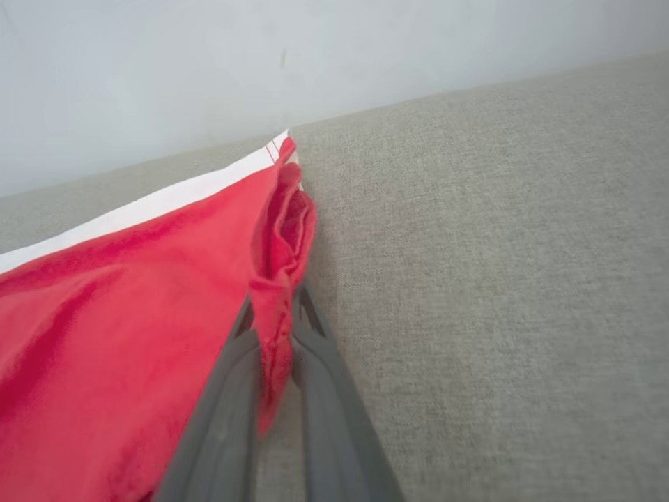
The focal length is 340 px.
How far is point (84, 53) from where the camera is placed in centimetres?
35.6

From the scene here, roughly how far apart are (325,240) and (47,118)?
0.476 meters

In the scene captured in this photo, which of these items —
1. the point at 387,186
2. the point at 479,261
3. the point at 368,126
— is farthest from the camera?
the point at 368,126

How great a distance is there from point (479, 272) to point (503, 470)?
2.60 inches

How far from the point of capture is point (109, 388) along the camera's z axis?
129mm

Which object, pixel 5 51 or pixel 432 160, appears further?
pixel 5 51

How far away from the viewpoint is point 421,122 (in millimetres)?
207

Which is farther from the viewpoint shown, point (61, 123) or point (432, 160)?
point (61, 123)

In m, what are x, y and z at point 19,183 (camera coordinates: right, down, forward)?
(-0.499, -0.110, 0.482)

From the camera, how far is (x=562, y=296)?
12.0cm

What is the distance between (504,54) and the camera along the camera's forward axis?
0.370 m

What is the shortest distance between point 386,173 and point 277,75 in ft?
0.874

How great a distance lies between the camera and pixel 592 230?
0.439 ft

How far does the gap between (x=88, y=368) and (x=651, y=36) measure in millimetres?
536

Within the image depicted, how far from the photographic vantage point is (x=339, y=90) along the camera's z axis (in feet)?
1.293

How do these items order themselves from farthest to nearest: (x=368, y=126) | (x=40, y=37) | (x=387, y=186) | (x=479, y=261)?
(x=40, y=37) → (x=368, y=126) → (x=387, y=186) → (x=479, y=261)

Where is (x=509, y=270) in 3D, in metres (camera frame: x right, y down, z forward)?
(0.063, 0.007, 0.131)

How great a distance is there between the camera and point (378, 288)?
13.9 centimetres

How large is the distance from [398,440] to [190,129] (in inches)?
17.14

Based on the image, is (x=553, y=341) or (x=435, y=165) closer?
(x=553, y=341)

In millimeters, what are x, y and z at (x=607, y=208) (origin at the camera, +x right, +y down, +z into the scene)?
(102, -16, 138)

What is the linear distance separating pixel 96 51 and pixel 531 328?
0.473 meters

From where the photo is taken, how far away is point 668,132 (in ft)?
0.509
